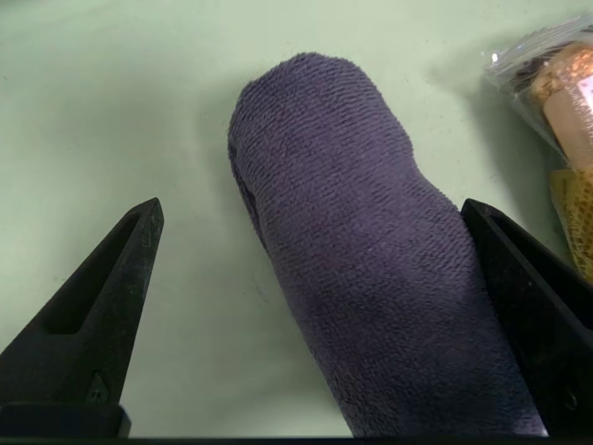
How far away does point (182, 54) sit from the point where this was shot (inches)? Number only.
6.1
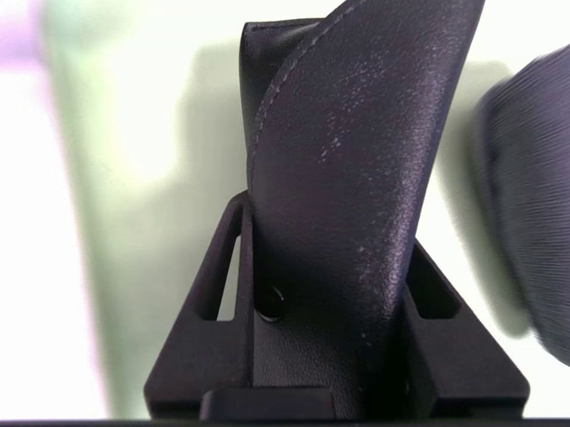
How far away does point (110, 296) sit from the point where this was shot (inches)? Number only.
6.3
